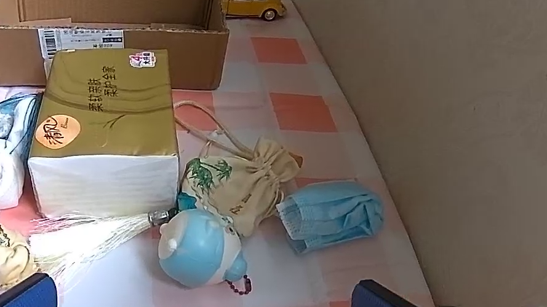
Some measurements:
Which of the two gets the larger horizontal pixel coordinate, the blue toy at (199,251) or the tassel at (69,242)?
the blue toy
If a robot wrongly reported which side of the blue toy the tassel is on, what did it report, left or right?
right
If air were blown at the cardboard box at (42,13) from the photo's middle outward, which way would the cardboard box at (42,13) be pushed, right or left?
left
